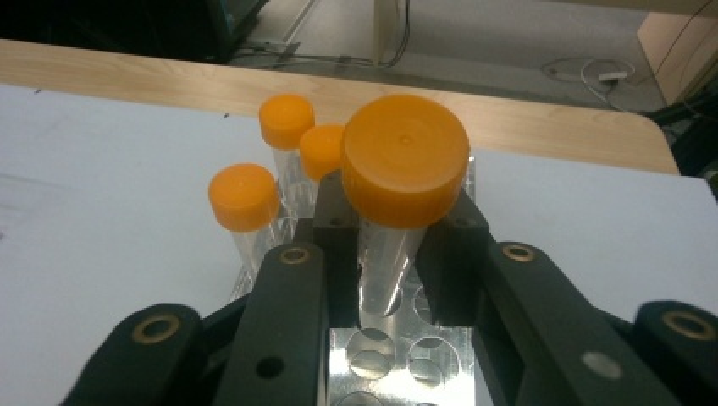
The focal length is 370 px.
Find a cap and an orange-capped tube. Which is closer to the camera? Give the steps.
Cap: pixel (285, 110), depth ≈ 13.9 cm
Orange-capped tube: pixel (243, 186), depth ≈ 11.4 cm
Compare the depths: 11.4 < 13.9
Answer: orange-capped tube
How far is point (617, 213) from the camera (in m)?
0.268
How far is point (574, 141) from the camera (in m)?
0.341
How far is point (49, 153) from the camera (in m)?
0.309
